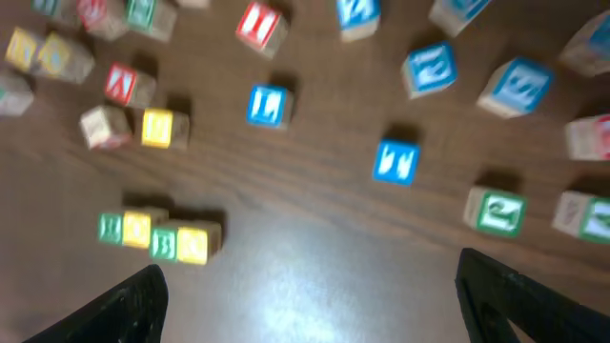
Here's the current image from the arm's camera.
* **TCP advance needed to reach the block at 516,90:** 15.5 cm
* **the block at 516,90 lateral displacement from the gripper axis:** right by 15.4 cm
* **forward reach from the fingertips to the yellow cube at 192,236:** 16.3 cm
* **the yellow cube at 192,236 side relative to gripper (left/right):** left
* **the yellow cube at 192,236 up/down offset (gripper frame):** down by 10.5 cm
